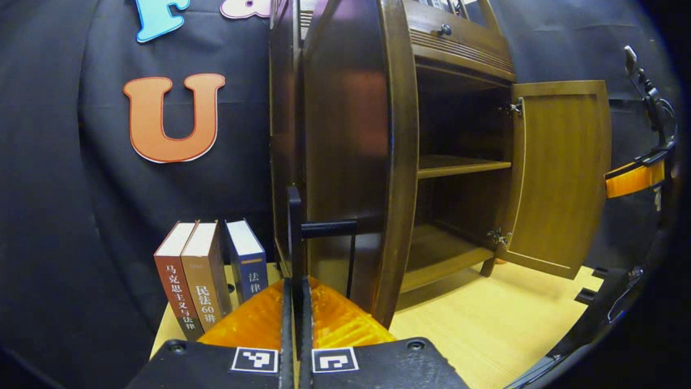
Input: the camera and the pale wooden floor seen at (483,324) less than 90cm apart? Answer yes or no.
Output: Yes
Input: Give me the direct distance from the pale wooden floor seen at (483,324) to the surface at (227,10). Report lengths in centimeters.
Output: That's roughly 118.3cm.
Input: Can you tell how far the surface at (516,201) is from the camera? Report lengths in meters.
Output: Depth: 0.552m.
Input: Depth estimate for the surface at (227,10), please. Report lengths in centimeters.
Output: It's roughly 55.7cm from the lens.
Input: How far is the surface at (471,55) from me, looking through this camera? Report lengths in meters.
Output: Around 0.414m.
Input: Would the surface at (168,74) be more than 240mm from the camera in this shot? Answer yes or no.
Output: Yes
